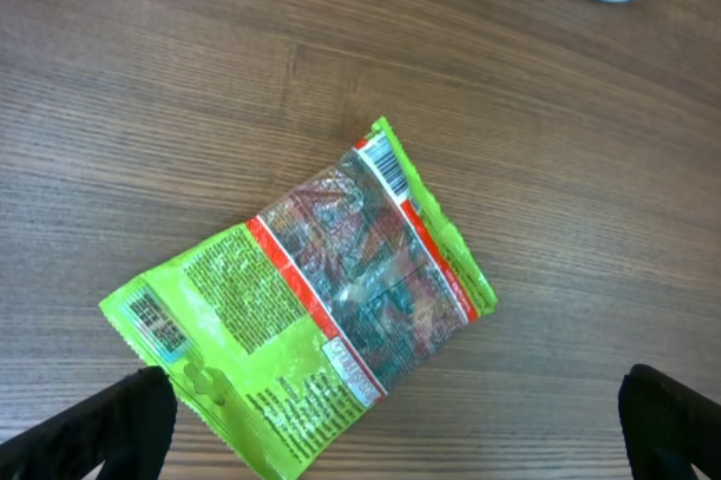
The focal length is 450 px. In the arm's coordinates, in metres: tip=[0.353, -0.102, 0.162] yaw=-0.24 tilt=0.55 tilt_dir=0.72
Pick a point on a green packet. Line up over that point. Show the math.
Green packet: at (302, 300)
Going straight down, the gripper lands at: (302, 288)
Offset right in the image ~ 0.001 m
Offset up in the image ~ -0.007 m
Image right, in the arm's axes = (cos(yaw), sin(yaw)) = (cos(-0.24), sin(-0.24)) = (0.971, -0.238)
Image up, in the arm's axes = (-sin(yaw), cos(yaw)) = (0.238, 0.971)
Move = offset right * image right + offset up * image up = 0.001 * (0.971, -0.238) + (-0.007) * (0.238, 0.971) = (-0.001, -0.007) m
Goal = tip + move = (0.353, -0.102) + (-0.001, -0.007) = (0.352, -0.109) m
Distance to move = sqrt((-0.001)**2 + (-0.007)**2) = 0.007 m
Already lined up (within 0.02 m)? 0.007 < 0.02, so yes
